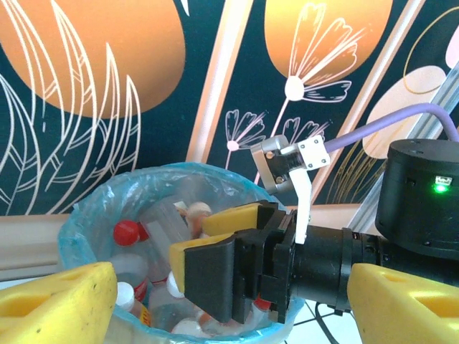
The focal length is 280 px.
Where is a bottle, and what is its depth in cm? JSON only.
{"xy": [126, 301], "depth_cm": 30.7}
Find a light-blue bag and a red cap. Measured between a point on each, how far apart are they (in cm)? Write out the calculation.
Light-blue bag: pixel (130, 193), depth ≈ 37.9 cm
Red cap: pixel (126, 231), depth ≈ 34.8 cm
Offset across the image ≈ 4.5 cm
Depth offset = 37.9 − 34.8 = 3.1 cm
Straight-line distance = √(offset across the image² + depth offset²) = √(4.5² + 3.1²) = 5.5 cm
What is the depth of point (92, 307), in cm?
8.0
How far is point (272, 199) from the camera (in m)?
0.397
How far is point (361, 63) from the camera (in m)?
0.566
